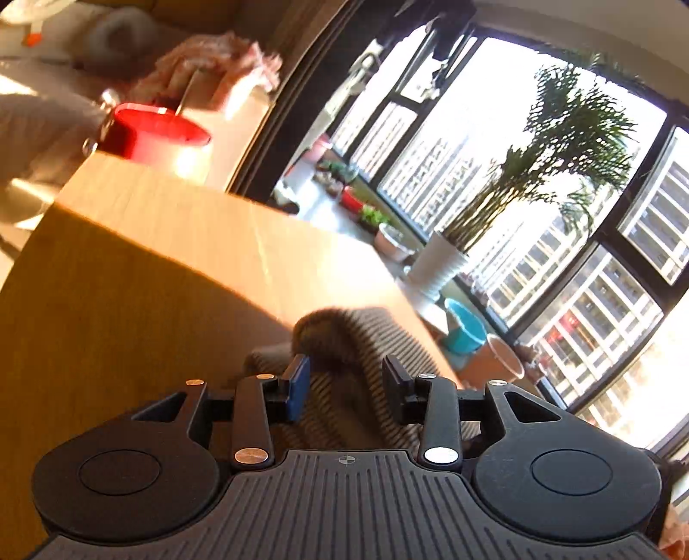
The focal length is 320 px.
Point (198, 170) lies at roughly 0.518 m from the camera.
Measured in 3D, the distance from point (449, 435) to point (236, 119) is 0.858 m.
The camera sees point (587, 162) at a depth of 1.426 m.
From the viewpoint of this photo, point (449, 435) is 0.068 m away.
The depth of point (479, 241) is 1.952 m.
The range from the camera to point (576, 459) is 0.050 m.
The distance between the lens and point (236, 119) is 0.723 m.
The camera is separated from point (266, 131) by 0.975 m.
